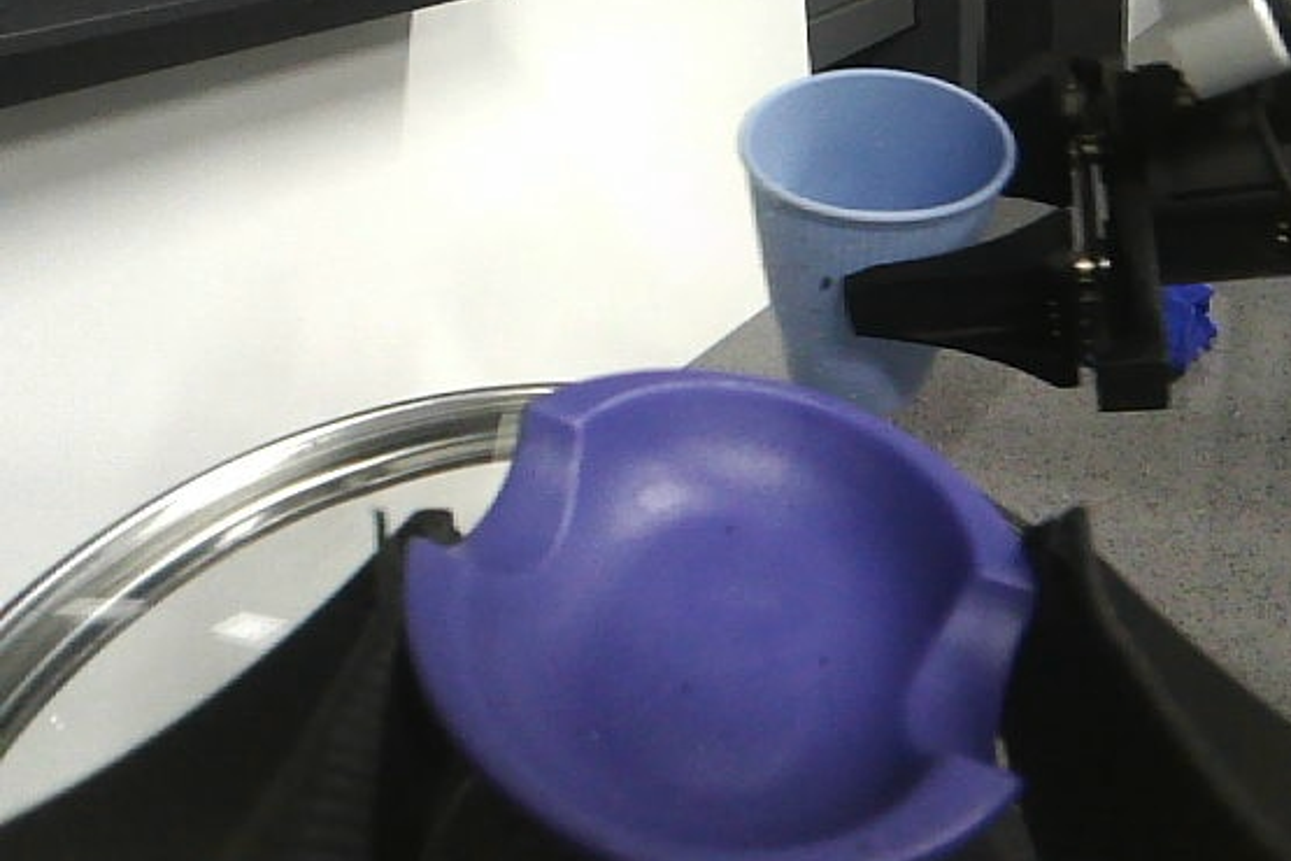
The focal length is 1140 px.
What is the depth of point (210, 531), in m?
0.218
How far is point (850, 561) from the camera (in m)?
0.121
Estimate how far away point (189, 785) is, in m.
0.079
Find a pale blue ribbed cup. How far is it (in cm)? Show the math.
Position in the image: (875, 164)
Edges: (786, 362), (909, 73)
Size in pixels = sqrt((909 - 786)^2 + (362 - 73)^2) = 314 px
Physical size: about 11.0 cm
Depth = focal length * physical size / size in pixels = 1140 * 11.0 / 314 = 39.9 cm
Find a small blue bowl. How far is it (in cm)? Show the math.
Position in the image: (722, 634)
Edges: (407, 603), (1015, 648)
Size in pixels = sqrt((1015 - 407)^2 + (648 - 603)^2) = 610 px
Physical size: about 5.7 cm
Depth = focal length * physical size / size in pixels = 1140 * 5.7 / 610 = 10.7 cm
